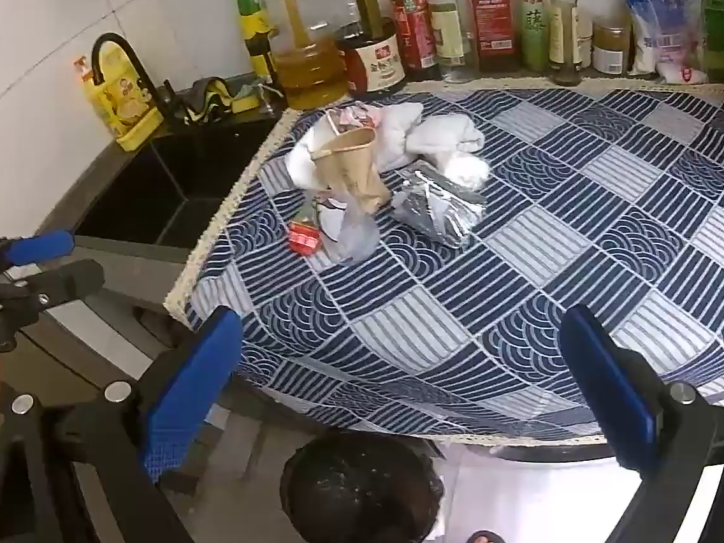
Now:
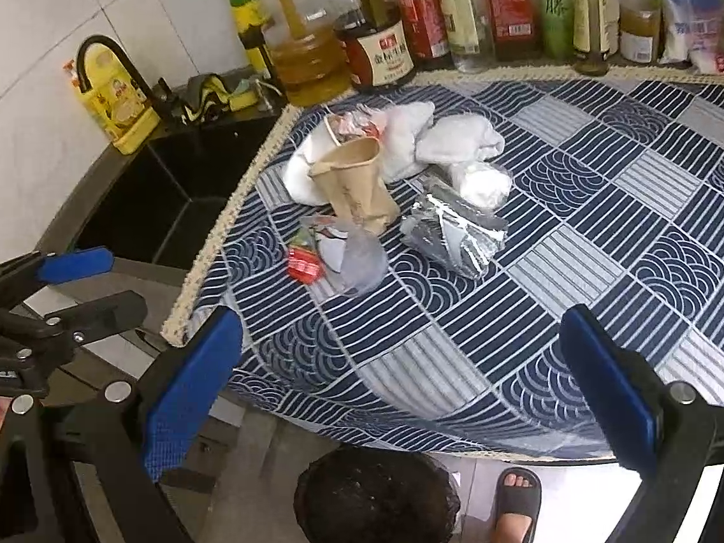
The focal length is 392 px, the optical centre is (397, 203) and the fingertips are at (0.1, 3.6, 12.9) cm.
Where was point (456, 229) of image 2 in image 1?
[440, 200]
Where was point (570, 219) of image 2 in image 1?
[541, 201]
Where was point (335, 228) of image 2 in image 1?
[335, 199]
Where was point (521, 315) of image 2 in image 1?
[497, 278]
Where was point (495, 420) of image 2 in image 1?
[477, 371]
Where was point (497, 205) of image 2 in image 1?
[477, 188]
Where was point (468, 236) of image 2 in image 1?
[451, 208]
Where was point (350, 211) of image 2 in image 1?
[348, 190]
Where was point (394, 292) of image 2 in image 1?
[385, 260]
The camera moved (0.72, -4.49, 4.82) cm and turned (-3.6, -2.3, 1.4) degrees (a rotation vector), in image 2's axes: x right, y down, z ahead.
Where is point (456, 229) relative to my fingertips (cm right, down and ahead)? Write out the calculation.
Same point in image 1: (440, 200)
Lens distortion: small
Without the rotation = (440, 200) rotated by (3.6, 2.3, -1.4) degrees = (456, 174)
Disparity in y = 174 - 229 = -55 px
Pixels from centre = 174 - 203 = -29 px
Depth = (focal length * move down - pixels from centre * move ahead) / disparity = (392 * (-4.49) - (-29) * 4.82) / (-55) = (-1760.08 - (-139.78)) / (-55) = -1620.3 / (-55) = 29.5 cm
Right of the camera = (x - centre x) * depth / focal length = (456 - 397) * 29.5 / 392 = 4.4 cm
Down from the camera = (y - centre y) * depth / focal length = (229 - 203) * 29.5 / 392 = 2.0 cm
Offset = (right, down, depth) - fingertips = (4.4, 2.0, 29.5) - (0.1, 3.6, 12.9) = (4.3, -1.6, 16.6) cm
Between the fingers? no
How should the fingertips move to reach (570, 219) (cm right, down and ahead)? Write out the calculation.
Same point in image 1: (541, 201)
Lens distortion: small
Without the rotation = (541, 201) rotated by (3.6, 2.3, -1.4) degrees = (559, 172)
Disparity in y = 172 - 219 = -47 px
Pixels from centre = 172 - 203 = -31 px
Depth = (focal length * move down - pixels from centre * move ahead) / disparity = (392 * (-4.49) - (-31) * 4.82) / (-47) = (-1760.08 - (-149.42)) / (-47) = -1610.66 / (-47) = 34.3 cm
Right of the camera: about 16.3 cm
Down from the camera: about 1.5 cm
Offset = (right, down, depth) - fingertips = (16.3, 1.5, 34.3) - (0.1, 3.6, 12.9) = (16.2, -2.1, 21.4) cm
Between the fingers? no
